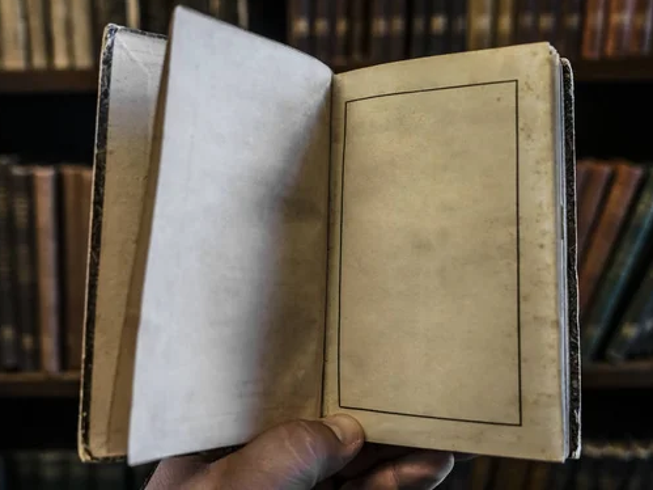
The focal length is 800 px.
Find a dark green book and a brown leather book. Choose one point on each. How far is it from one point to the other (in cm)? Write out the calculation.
Dark green book: at (632, 250), depth ~ 83.2 cm
Brown leather book: at (47, 266), depth ~ 84.7 cm
Gap in the image plane ~ 61.6 cm
Depth gap = 84.7 - 83.2 = 1.5 cm
Straight-line distance = sqrt(gap in the image plane**2 + depth gap**2) = sqrt(61.6**2 + 1.5**2) = 61.6 cm
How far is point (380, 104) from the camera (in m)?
0.590
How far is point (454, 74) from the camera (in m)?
0.571
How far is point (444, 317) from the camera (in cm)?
56.3
